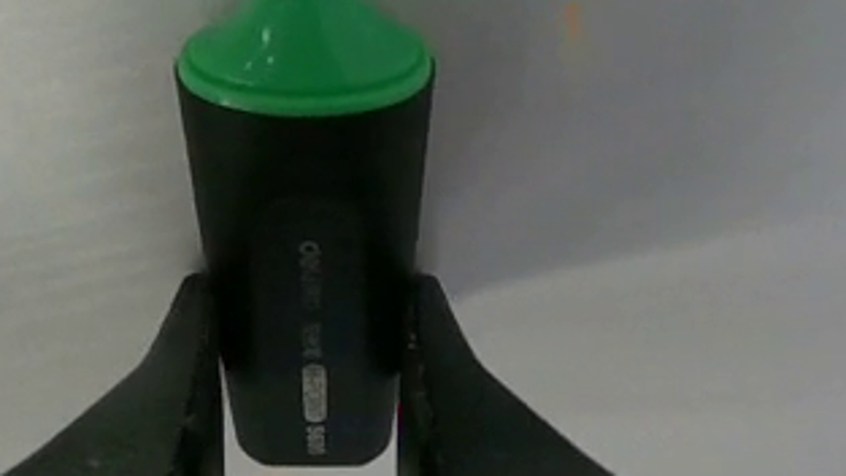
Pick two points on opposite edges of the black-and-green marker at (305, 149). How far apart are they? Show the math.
Physical size ≈ 2.6 cm
Edge pixels: (189, 166), (425, 133)
Apparent size = √((425 − 189)² + (166 − 133)²) = 238 px
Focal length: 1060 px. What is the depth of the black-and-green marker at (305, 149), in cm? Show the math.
Depth = focal length × physical size ÷ apparent size = 1060 × 2.6 ÷ 238 = 11.6 cm
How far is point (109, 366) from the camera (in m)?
0.159
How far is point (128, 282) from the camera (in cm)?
14.7
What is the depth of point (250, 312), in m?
0.127
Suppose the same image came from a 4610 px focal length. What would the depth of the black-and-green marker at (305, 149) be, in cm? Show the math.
Depth = focal length × physical size ÷ apparent size = 4610 × 2.6 ÷ 238 = 50.4 cm
